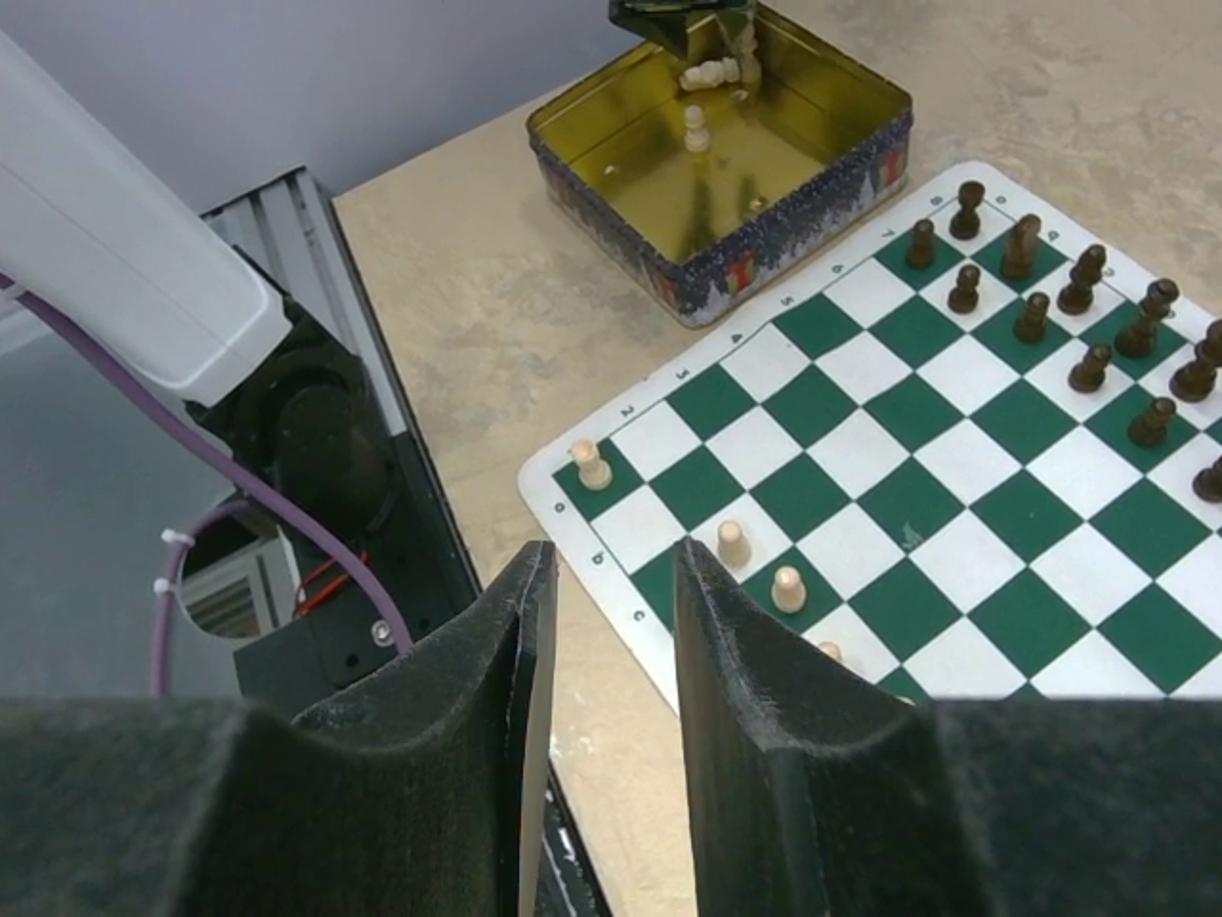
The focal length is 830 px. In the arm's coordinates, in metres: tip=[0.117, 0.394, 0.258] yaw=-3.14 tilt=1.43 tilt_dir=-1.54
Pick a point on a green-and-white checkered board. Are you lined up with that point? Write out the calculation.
Green-and-white checkered board: at (1009, 549)
Where the gripper would land if lowered straight down: (740, 791)
Offset right in the picture ≈ 0.131 m
Offset up in the picture ≈ 0.100 m
Picture right, in the arm's axes = (cos(yaw), sin(yaw)) = (cos(-3.14), sin(-3.14)) = (-1.000, -0.002)
Picture up, in the arm's axes = (-sin(yaw), cos(yaw)) = (0.002, -1.000)
Move = offset right × picture right + offset up × picture up = 0.131 × (-1.000, -0.002) + 0.100 × (0.002, -1.000) = (-0.131, -0.100) m
Target = tip + move = (0.117, 0.394) + (-0.131, -0.100) = (-0.014, 0.294) m
Length of the move = √((-0.131)² + (-0.100)²) = 0.165 m
Lined up (within 0.02 m)? 0.165 ≥ 0.02, so no
